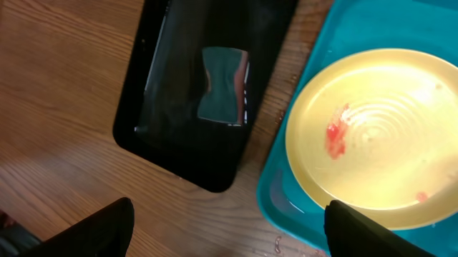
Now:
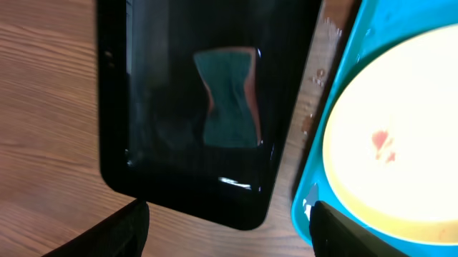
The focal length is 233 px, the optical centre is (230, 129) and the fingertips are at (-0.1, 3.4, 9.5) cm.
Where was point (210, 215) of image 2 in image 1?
[190, 177]
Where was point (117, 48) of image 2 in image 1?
[150, 39]
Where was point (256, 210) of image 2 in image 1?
[226, 175]
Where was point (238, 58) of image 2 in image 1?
[233, 55]
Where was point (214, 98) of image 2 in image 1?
[211, 82]
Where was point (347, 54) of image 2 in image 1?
[311, 64]
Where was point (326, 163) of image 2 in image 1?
[288, 146]
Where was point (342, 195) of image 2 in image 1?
[300, 178]
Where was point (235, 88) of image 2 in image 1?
[227, 76]
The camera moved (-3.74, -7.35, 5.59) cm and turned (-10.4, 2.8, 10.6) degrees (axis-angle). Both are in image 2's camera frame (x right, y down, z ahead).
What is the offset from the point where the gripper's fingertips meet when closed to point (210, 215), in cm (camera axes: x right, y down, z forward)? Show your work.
In image 1: (190, 177)
Lens distortion: small
Corrected for the turn = (190, 177) rotated by (10.4, -2.8, -10.6) degrees = (185, 142)
Shift in y = 142 − 215 = -73 px
Pixels from centre = 142 − 129 = 13 px
Depth = (focal length × move down − pixels from centre × move ahead) ÷ shift = (233 × (-7.35) − 13 × 5.59) ÷ (-73) = (-1712.55 − 72.67) ÷ (-73) = -1785.22 ÷ (-73) = 24.5 cm
Right of the camera = (x − centre x) × depth ÷ focal length = (210 − 230) × 24.5 ÷ 233 = -2.1 cm
Down from the camera = (y − centre y) × depth ÷ focal length = (215 − 129) × 24.5 ÷ 233 = 9.0 cm
From the fingertips = (right, down, depth) − fingertips = (-2.1, 9.0, 24.5) − (-0.1, 3.4, 9.5) = (-2.0, 5.6, 15.0) cm
Is that point where the fingertips would close? no
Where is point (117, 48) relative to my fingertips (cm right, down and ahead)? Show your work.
In image 1: (150, 39)
Lens distortion: small
Corrected for the turn = (150, 39) rotated by (10.4, -2.8, -10.6) degrees = (108, 4)
Shift in y = 4 − 48 = -44 px
Pixels from centre = 4 − 129 = -125 px
Depth = (focal length × move down − pixels from centre × move ahead) ÷ shift = (233 × (-7.35) − (-125) × 5.59) ÷ (-44) = (-1712.55 − (-698.75)) ÷ (-44) = -1013.8 ÷ (-44) = 23.0 cm
Right of the camera = (x − centre x) × depth ÷ focal length = (117 − 230) × 23.0 ÷ 233 = -11.2 cm
Down from the camera = (y − centre y) × depth ÷ focal length = (48 − 129) × 23.0 ÷ 233 = -8.0 cm
From the fingertips = (right, down, depth) − fingertips = (-11.2, -8.0, 23.0) − (-0.1, 3.4, 9.5) = (-11.1, -11.4, 13.5) cm
Is that point where the fingertips would close? no
